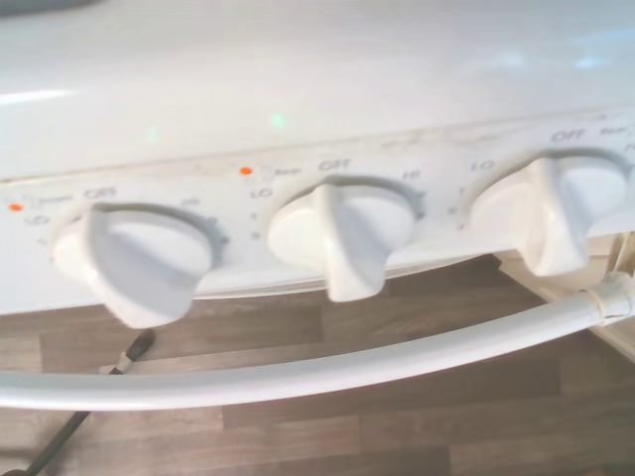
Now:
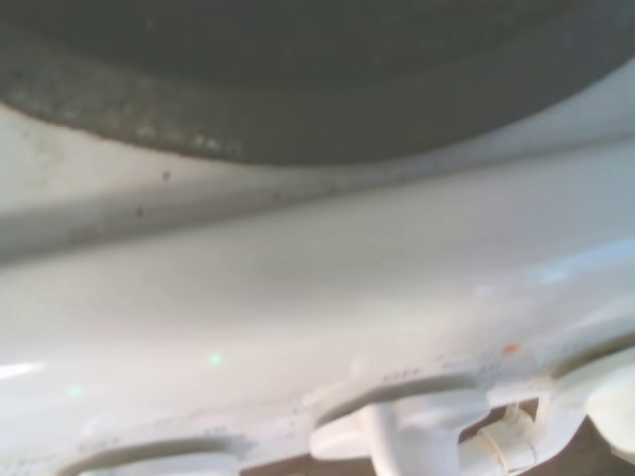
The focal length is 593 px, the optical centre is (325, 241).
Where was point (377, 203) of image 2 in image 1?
out of view
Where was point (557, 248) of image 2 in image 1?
out of view
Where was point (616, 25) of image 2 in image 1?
out of view
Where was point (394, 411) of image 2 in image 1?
[556, 167]
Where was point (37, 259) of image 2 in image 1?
out of view
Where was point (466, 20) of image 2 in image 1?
out of view
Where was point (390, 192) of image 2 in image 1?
out of view
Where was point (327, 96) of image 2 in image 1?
out of view
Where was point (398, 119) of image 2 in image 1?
out of view
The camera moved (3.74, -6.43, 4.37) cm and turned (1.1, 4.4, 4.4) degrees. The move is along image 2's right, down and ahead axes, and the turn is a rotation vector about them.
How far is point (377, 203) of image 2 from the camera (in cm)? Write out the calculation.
Match in image 1: out of view, so can't triangulate
Depth by eye ≈ 10.9 cm
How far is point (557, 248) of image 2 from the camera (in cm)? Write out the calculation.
Match in image 1: out of view, so can't triangulate
Depth by eye ≈ 11.2 cm
